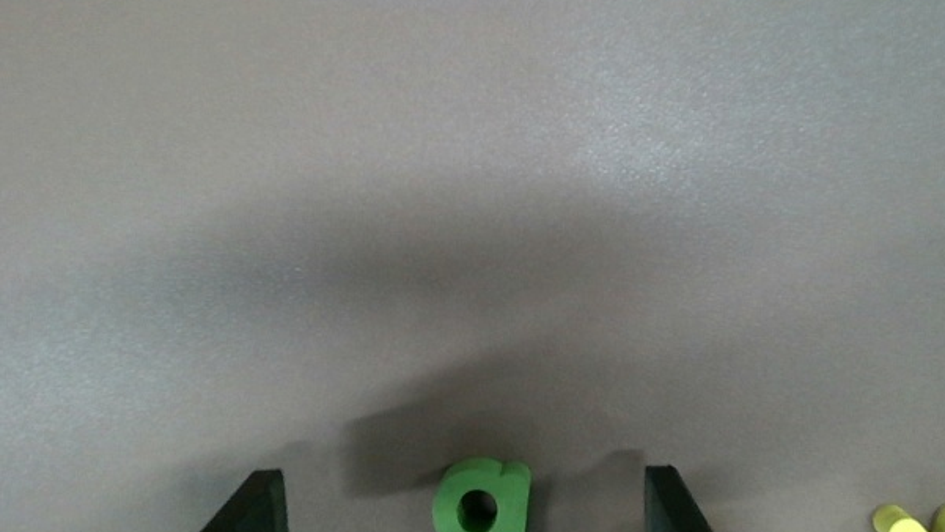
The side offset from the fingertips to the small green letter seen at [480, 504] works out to 4 millimeters to the right.
